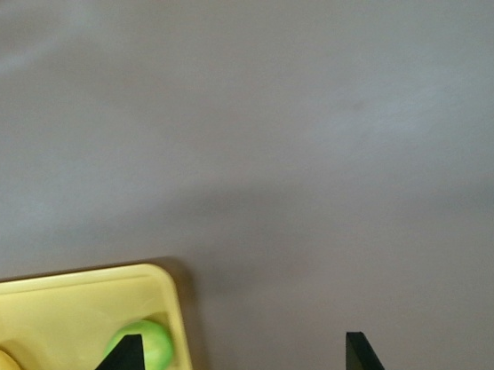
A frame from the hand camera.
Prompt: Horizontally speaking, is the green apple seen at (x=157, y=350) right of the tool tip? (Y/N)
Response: N

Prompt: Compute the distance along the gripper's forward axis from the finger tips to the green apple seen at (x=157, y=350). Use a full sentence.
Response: The forward offset of the green apple seen at (x=157, y=350) from the gripper's fingertips along the gripper's pointing direction is 0.240m.

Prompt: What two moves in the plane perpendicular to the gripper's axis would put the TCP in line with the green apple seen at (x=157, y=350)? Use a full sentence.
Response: The sideways and vertical offset from the gripper's axis to the green apple seen at (x=157, y=350) is 0.121m to the left and 0.134m down.

